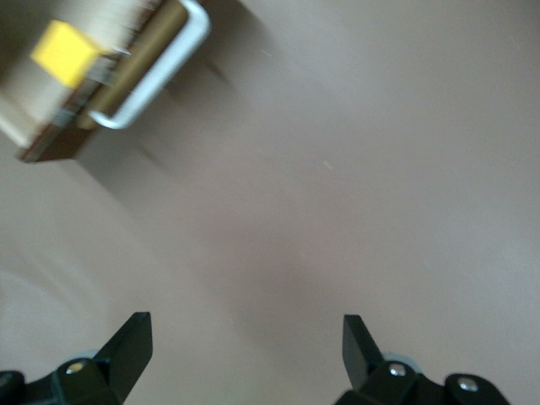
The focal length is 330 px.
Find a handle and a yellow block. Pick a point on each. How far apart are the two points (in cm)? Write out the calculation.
Handle: pixel (196, 29), depth: about 34.4 cm
Yellow block: pixel (64, 51), depth: about 33.9 cm
Difference across the image: about 13.9 cm
Depth difference = 34.4 - 33.9 = 0.5 cm
Total distance = sqrt(difference across the image^2 + depth difference^2) = sqrt(13.9^2 + 0.5^2) = 13.9 cm
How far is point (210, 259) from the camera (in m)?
0.544
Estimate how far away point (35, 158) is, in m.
0.384
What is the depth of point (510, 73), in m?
0.450
